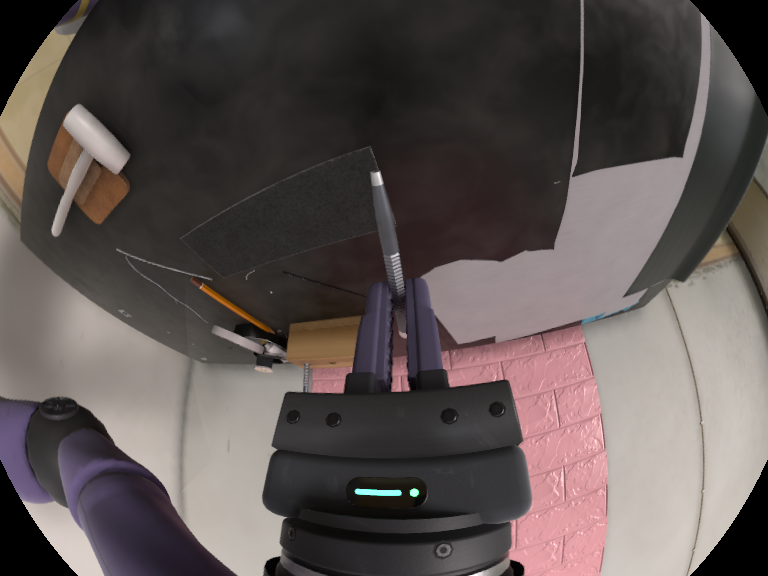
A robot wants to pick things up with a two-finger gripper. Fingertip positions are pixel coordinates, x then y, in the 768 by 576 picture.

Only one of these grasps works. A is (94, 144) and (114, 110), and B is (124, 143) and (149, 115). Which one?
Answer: A

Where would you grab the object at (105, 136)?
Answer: [[82, 90], [132, 170]]

